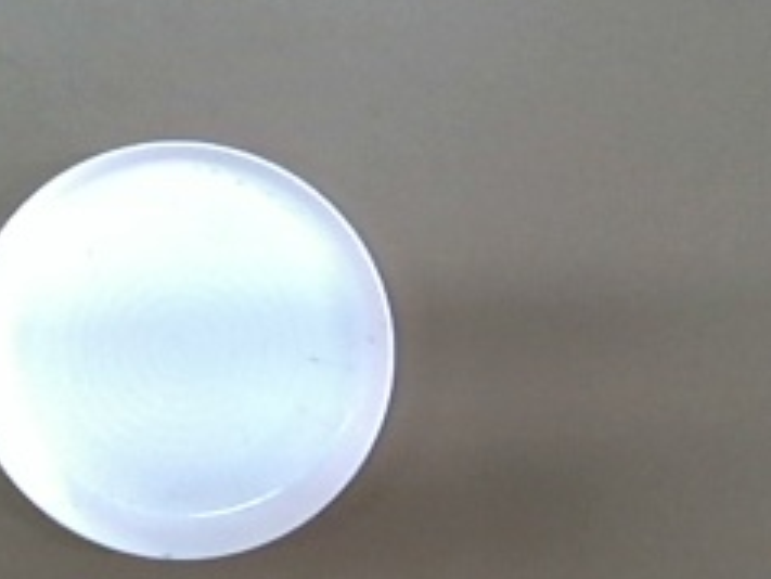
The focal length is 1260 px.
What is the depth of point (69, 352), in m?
0.557
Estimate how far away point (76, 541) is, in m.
0.576
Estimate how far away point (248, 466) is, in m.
0.569
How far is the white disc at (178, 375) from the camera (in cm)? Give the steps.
Physical span: about 18.3 cm
Endpoints: (178, 144), (178, 557)
Span in pixels = 557 - 144 = 413 px
Depth = focal length * physical span / span in pixels = 1260 * 18.3 / 413 = 55.8 cm
